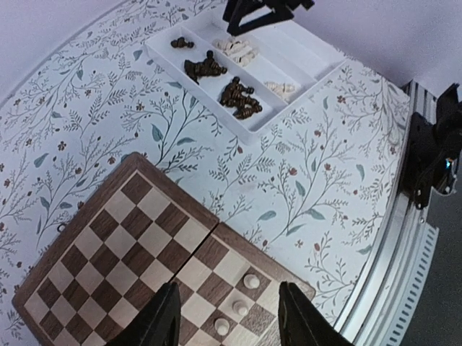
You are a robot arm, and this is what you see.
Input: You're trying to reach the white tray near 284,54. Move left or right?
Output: Easy: right.
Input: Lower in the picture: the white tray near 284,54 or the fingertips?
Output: In the picture, the fingertips appear lower than the white tray near 284,54.
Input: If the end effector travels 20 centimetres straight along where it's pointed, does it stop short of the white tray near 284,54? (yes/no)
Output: Yes
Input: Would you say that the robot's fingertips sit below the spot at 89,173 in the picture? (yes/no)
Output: Yes.
